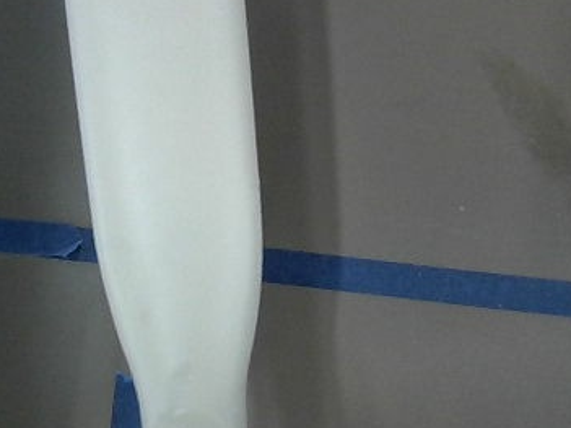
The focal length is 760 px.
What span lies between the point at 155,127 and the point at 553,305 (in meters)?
0.121

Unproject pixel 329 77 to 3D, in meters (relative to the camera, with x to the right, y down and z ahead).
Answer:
(0.012, -0.037, 0.210)

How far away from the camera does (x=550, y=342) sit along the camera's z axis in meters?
0.210

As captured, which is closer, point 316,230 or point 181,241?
point 181,241

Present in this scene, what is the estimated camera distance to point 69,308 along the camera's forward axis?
209 mm

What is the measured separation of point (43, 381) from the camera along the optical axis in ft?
0.685

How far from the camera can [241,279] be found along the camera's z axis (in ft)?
0.519

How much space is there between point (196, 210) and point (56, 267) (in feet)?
0.235

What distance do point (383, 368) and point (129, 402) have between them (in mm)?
72

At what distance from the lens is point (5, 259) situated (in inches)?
8.24

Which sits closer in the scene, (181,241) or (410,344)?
(181,241)

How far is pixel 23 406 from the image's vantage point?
0.209 m

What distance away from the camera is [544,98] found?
0.210 m

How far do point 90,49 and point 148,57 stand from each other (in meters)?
0.013

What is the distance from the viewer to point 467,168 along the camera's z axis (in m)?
0.210

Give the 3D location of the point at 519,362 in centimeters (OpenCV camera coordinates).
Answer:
(6.4, 4.1, 21.0)

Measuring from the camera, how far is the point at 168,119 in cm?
15.7

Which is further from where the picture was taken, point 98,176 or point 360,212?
point 360,212

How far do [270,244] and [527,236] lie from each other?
0.069 meters

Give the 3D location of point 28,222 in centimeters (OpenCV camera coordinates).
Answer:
(-7.2, 0.2, 20.9)

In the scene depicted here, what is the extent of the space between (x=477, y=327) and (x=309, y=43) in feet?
0.295
